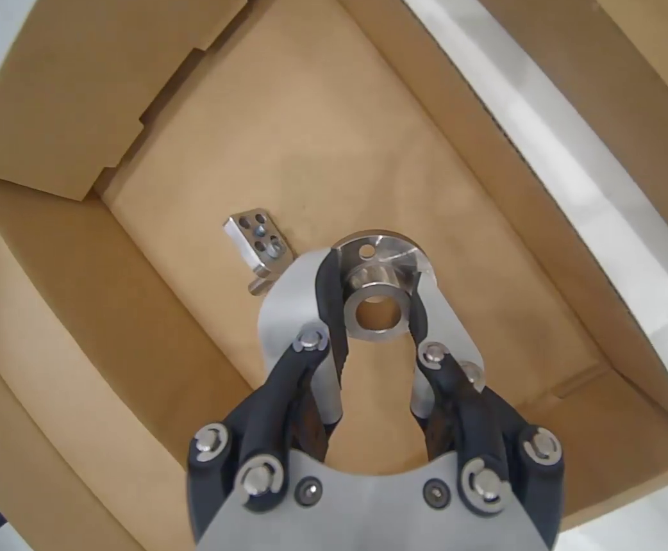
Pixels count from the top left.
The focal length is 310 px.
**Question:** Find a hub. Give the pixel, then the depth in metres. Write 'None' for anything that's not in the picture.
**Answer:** (375,275), 0.13 m

